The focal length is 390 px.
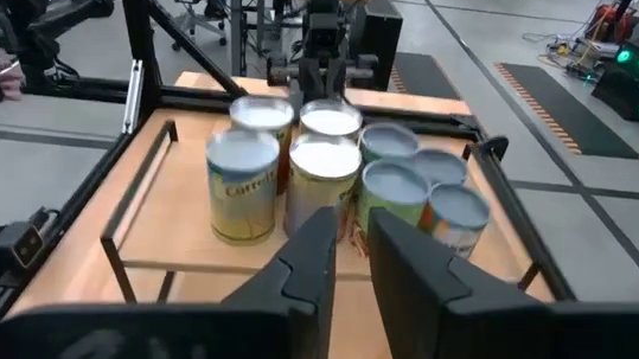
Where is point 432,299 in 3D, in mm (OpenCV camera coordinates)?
(19, 21, 67)

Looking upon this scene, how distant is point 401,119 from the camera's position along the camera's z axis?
35.16 inches

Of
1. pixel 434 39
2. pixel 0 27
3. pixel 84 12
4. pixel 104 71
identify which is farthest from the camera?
pixel 434 39

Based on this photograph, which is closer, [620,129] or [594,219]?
[594,219]

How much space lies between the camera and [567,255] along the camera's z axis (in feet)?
5.926

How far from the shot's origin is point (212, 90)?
0.867 m

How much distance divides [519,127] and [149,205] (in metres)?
2.830

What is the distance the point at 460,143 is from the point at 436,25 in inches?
156.15

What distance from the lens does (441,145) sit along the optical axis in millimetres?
835

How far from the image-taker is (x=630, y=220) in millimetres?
2051

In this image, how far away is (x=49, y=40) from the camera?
2.604 feet

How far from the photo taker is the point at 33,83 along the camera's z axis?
2.663 feet

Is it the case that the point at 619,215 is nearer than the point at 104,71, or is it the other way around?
the point at 619,215

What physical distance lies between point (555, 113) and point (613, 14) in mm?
1732

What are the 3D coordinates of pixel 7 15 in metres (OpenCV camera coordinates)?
(-0.583, -0.306, 0.696)

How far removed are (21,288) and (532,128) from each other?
297.0 centimetres

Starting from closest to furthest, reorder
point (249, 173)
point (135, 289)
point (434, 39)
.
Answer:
1. point (249, 173)
2. point (135, 289)
3. point (434, 39)

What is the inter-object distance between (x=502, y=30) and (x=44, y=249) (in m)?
4.990

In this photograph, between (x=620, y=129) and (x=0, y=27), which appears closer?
(x=0, y=27)

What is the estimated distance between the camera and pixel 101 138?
211.4 cm

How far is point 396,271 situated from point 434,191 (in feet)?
1.083

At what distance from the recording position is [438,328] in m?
0.065

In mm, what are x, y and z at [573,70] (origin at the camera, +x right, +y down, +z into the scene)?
(2421, -1041, 3629)
